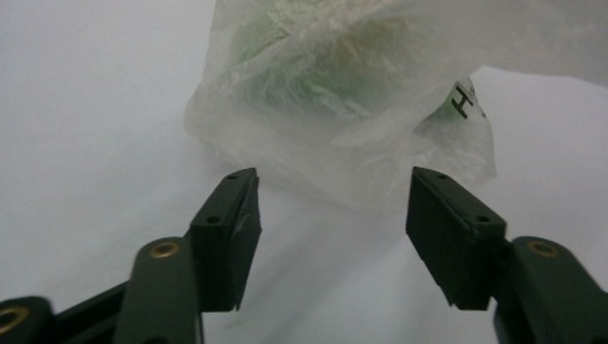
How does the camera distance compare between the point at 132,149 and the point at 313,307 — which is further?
the point at 132,149

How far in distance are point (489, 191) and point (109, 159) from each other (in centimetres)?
21.6

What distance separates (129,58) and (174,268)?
0.20m

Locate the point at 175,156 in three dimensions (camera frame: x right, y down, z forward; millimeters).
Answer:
(-71, -8, 170)

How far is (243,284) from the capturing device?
82mm

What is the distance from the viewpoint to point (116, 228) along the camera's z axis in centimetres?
14.5

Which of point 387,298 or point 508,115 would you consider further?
point 508,115

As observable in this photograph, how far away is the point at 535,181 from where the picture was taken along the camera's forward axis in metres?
0.19

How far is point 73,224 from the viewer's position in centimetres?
14.3

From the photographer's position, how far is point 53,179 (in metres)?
0.15

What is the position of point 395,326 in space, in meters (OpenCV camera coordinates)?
(0.040, 0.068, 0.137)

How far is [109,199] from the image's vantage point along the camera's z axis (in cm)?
15.2

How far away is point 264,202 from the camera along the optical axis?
0.16 m

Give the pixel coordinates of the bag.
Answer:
(344, 108)

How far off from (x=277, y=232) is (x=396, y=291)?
63 millimetres

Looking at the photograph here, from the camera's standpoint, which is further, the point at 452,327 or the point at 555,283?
the point at 452,327

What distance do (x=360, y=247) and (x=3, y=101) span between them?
0.21 meters

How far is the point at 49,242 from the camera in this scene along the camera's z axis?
137 mm
